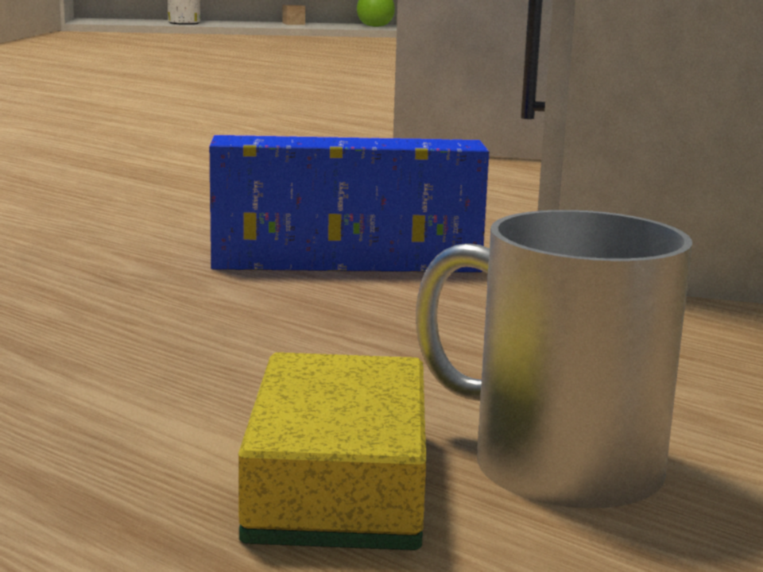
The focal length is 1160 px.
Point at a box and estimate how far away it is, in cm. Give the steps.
Location: (343, 202)
Edges: (210, 202), (486, 205)
Size in the image = sqrt((486 - 210)^2 + (205 - 202)^2) = 276 px
True size: about 18.1 cm
Depth = focal length * true size / size in the image = 1160 * 18.1 / 276 = 76.1 cm
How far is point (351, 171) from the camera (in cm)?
75.2
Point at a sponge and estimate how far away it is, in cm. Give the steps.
Location: (335, 454)
Edges: (240, 447), (425, 454)
Size in the image = sqrt((425 - 240)^2 + (454 - 447)^2) = 185 px
True size: about 6.7 cm
Depth = focal length * true size / size in the image = 1160 * 6.7 / 185 = 42.0 cm
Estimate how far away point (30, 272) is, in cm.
74.7
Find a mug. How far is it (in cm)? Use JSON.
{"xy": [571, 352], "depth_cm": 44.6}
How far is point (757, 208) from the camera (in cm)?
71.7
